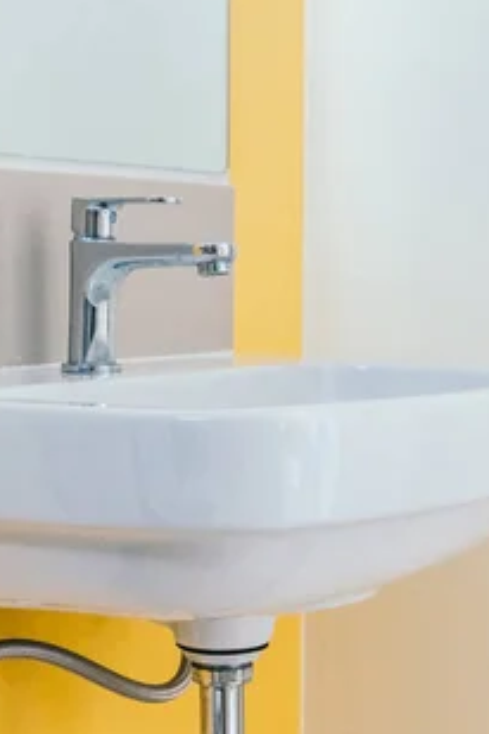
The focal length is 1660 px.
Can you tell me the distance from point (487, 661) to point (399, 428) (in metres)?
0.68

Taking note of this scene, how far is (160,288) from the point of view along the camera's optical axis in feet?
4.39

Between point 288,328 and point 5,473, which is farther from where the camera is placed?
point 288,328

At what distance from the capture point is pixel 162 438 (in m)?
0.83

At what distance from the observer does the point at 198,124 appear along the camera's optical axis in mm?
1430

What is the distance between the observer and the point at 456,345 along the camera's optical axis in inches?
59.1

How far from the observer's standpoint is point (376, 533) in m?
0.91

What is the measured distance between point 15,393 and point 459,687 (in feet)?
2.21

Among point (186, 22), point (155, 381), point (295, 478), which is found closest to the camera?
point (295, 478)

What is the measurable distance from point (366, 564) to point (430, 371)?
309 millimetres

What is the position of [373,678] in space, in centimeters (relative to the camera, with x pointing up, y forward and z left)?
(-29, 156, -12)

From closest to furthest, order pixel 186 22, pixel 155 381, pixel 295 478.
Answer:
pixel 295 478 → pixel 155 381 → pixel 186 22

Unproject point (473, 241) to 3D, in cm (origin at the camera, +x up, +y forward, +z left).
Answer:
(11, 149, -20)

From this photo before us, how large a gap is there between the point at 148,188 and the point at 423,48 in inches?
13.1

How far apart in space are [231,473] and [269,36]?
80 centimetres

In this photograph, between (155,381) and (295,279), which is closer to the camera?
(155,381)

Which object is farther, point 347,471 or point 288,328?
point 288,328

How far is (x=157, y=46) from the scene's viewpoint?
1391 mm

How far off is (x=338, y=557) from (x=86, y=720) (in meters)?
0.43

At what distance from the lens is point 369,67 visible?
1553 millimetres

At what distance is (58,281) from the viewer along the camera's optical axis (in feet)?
3.96

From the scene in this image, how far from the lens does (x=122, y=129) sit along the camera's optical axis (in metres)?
1.34

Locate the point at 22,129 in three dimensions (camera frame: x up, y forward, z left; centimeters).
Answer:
(17, 121, 16)
